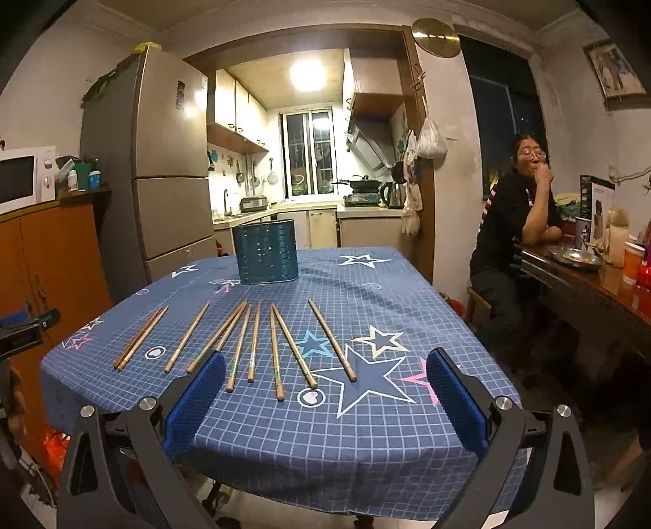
> Measured from the camera, is the surface at (x=467, y=191) farther than the surface at (x=125, y=330)? Yes or no?
yes
> Measured from the camera, is the surface at (x=182, y=100) farther than the surface at (x=397, y=349)? Yes or no?
yes
> Measured from the camera, is the surface at (x=435, y=253) farther than the surface at (x=423, y=352)? Yes or no?
yes
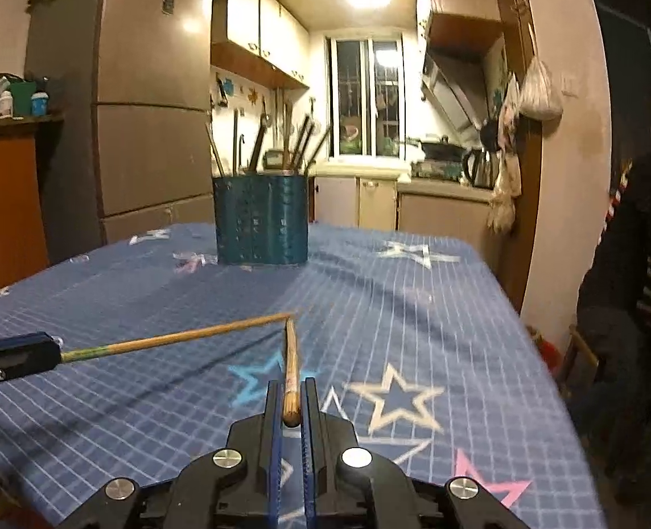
> Measured from the camera, is the surface at (x=516, y=498) farther than the surface at (x=284, y=250)? Yes or no?
no
> Measured from the camera, is the surface at (x=147, y=214) farther than the surface at (x=428, y=526)? Yes or no?
yes
> Measured from the camera, is the surface at (x=439, y=89) farther than the surface at (x=435, y=363)? Yes or no?
yes
